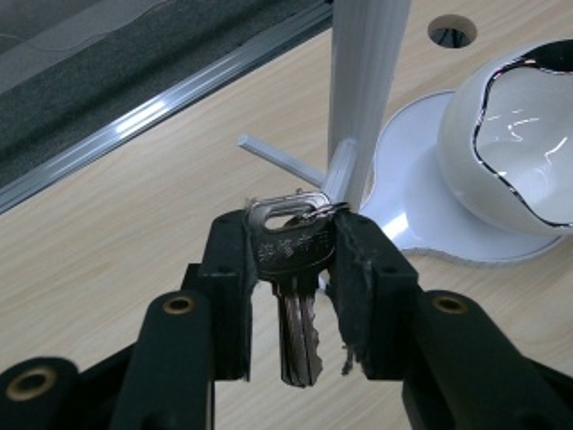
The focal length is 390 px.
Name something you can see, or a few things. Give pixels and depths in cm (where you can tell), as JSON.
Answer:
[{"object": "key ring", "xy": [301, 205]}, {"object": "white stand", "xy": [364, 81], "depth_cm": 12.7}]

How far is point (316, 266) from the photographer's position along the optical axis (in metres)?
0.108

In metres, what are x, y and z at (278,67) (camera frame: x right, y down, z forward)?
(-0.010, -0.162, 0.427)

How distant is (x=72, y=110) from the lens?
1233 millimetres

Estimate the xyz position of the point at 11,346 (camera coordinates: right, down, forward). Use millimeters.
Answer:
(-239, 115, 320)

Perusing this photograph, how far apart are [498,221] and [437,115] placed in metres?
0.131

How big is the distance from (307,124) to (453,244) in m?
0.177

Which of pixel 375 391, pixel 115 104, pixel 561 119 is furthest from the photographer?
pixel 115 104

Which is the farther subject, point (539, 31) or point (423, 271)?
point (539, 31)

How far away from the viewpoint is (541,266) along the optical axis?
1.067 ft

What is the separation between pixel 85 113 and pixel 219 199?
1.091 meters

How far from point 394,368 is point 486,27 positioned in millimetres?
461

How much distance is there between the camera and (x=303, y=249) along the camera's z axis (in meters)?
0.108

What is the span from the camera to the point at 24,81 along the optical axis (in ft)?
4.254

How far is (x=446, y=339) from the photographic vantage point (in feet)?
0.207

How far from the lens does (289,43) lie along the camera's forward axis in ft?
4.131

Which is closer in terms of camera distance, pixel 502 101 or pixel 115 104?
pixel 502 101

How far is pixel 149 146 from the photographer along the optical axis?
39.6 cm
